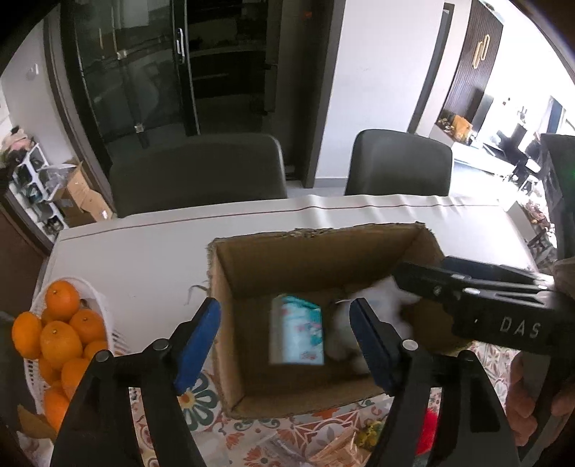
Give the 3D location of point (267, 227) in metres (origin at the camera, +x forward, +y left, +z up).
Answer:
(0.391, 0.030, 0.029)

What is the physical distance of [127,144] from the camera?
41.02 inches

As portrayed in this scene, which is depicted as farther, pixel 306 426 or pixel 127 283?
pixel 127 283

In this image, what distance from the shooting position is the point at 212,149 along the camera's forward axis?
0.361 meters

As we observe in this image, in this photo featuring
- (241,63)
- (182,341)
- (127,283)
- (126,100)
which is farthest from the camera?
(241,63)

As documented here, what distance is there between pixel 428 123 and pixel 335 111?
189.9 centimetres

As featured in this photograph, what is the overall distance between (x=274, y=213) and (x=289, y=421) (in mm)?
346

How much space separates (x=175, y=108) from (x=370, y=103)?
110.7cm

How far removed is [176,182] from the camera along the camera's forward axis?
380mm

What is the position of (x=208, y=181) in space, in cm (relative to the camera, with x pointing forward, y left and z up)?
(39.4, 14.6, 12.0)

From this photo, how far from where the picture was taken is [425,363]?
62 mm

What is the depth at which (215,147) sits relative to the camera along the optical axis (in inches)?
14.17

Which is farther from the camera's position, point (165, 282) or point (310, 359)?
point (165, 282)

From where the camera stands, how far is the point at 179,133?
1.094 metres

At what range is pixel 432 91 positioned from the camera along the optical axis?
1.713 metres

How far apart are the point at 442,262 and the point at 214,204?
0.388 meters

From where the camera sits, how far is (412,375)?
0.057m

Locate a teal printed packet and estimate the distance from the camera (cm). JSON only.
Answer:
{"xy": [296, 334], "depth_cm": 19.3}
